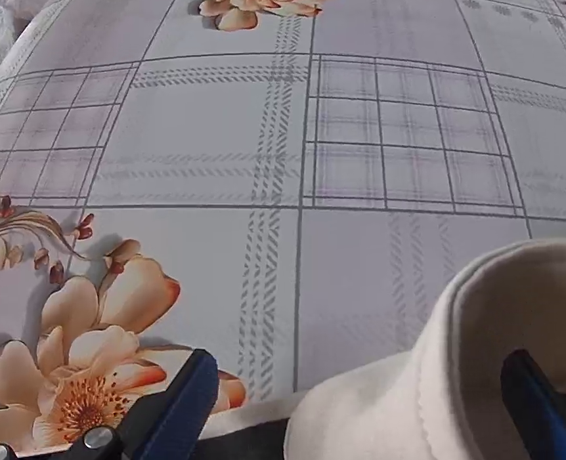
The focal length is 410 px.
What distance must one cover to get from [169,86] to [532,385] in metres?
0.206

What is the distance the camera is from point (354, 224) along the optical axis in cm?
15.6

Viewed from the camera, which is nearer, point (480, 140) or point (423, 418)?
point (423, 418)

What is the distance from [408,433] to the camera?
6.8 cm

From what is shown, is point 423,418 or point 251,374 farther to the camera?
point 251,374

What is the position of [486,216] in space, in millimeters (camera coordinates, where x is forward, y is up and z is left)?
(155, 7, -85)

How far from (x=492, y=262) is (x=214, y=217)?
10.7cm

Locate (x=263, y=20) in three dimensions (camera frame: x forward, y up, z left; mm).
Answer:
(224, 127, 16)

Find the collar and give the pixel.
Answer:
(459,401)

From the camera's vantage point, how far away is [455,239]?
151mm

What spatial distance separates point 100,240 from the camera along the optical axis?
16.0 centimetres

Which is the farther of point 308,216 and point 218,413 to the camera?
point 308,216

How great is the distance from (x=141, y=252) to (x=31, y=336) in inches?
2.41

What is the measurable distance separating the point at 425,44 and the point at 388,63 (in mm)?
33

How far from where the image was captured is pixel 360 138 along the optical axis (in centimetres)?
17.6

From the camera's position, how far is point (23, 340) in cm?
14.0

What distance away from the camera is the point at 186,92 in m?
0.197

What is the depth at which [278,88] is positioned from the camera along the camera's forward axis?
0.194m
